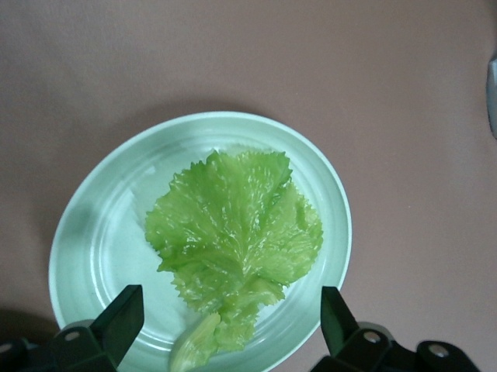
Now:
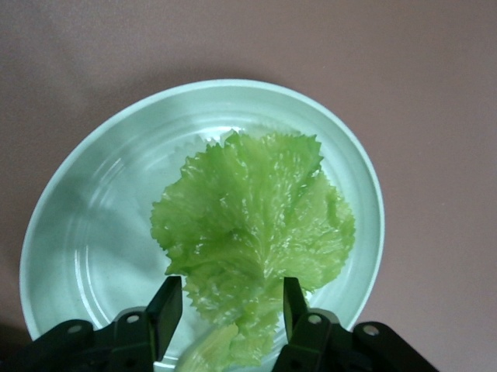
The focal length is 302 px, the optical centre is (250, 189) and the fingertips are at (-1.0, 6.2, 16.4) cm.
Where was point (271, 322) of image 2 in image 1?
[251, 312]
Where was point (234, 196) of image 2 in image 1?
[215, 205]
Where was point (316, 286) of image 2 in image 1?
[289, 280]
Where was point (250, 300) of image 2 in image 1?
[231, 293]
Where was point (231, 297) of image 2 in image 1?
[212, 289]
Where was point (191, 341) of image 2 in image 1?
[183, 329]
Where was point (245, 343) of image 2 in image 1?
[230, 331]
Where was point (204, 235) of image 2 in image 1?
[190, 238]
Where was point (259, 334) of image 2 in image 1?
[241, 323]
